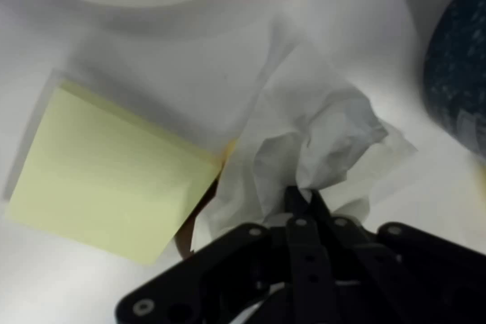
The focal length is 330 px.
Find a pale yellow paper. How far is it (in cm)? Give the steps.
Location: (115, 180)
Edges: (31, 145), (183, 221)
Size in pixels = √((183 − 31)² + (221 − 145)²) = 170 px
Physical size ≈ 7.8 cm
Distance = focal length × physical size / size in pixels = 330 × 7.8 / 170 = 15.1 cm
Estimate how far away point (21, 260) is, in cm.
19.1
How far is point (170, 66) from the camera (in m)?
0.139
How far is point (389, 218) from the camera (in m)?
0.201
